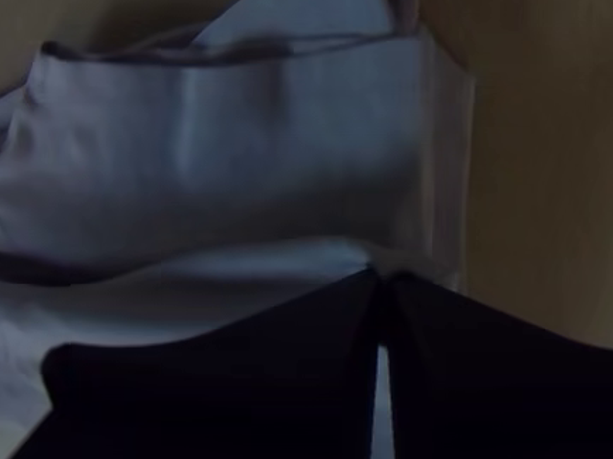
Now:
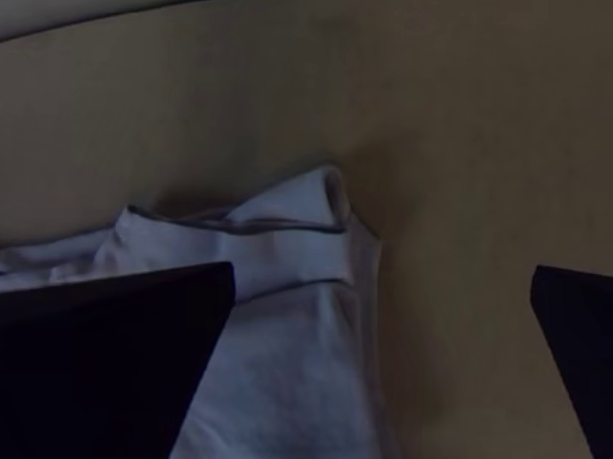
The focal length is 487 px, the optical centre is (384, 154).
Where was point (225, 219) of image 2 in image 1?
[193, 44]
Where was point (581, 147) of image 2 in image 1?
out of view
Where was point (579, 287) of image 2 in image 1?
on the gripper
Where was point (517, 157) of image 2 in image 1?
out of view
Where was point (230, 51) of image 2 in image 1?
out of view
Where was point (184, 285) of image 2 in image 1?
on the gripper
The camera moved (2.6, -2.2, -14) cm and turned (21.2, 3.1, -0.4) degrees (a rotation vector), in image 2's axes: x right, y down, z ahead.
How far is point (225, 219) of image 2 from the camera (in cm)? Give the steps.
In image 1: (193, 44)
Lens distortion: too large to triangulate
Depth ≈ 30.5 cm
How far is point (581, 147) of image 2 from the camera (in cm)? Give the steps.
In image 1: out of view, so can't triangulate
Depth ≈ 33.2 cm
